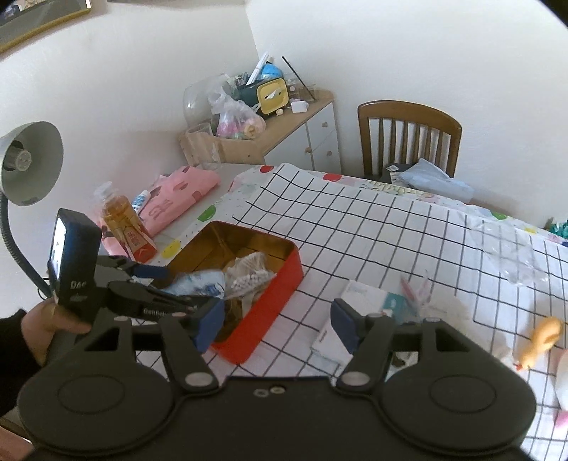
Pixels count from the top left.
Which is closer: pixel [487, 335], pixel [331, 60]?
pixel [487, 335]
Would pixel [377, 165] be farther from the viewpoint than pixel [243, 81]? True or false?
true
From this vantage point, how far off is pixel [401, 252]?
around 40.0 centimetres
What is the true 3D distance from pixel [377, 165] to pixel [239, 328]?
around 107.8 centimetres
I'm wondering how far pixel [401, 252] is from pixel [106, 174].
around 80.2 centimetres
